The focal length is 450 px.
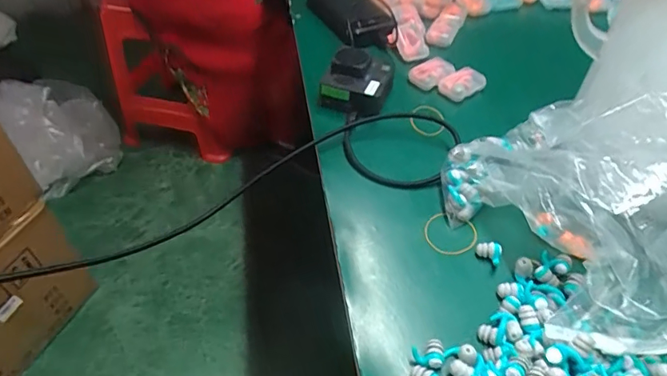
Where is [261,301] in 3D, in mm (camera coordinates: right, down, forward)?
(-182, 288, 1153)

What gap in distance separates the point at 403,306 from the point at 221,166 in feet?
3.811

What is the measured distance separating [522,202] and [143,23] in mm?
1218

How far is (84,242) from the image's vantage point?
140.0cm

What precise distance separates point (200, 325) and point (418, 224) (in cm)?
85.6

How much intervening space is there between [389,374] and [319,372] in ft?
2.474

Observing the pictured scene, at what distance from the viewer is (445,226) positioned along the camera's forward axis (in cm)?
41.3

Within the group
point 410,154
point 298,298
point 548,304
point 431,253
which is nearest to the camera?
point 548,304

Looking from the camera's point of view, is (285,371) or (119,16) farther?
(119,16)

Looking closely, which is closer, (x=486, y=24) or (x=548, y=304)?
(x=548, y=304)

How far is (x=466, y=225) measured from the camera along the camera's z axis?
16.24 inches

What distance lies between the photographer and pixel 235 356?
106.7 centimetres

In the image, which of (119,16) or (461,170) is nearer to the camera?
(461,170)

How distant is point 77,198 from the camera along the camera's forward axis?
1.433 metres

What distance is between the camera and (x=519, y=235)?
1.306ft

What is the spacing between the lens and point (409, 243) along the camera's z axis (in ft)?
1.303

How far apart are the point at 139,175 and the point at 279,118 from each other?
0.517 meters

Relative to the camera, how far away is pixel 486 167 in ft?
1.387

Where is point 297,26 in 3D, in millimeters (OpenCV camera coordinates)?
(-53, -235, 662)

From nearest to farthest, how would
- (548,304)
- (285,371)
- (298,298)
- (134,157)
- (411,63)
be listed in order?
(548,304)
(411,63)
(285,371)
(298,298)
(134,157)

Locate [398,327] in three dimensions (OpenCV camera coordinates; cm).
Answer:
(5.0, 10.7, 34.7)

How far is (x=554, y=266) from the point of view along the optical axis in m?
0.374

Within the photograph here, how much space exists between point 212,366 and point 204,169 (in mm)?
619
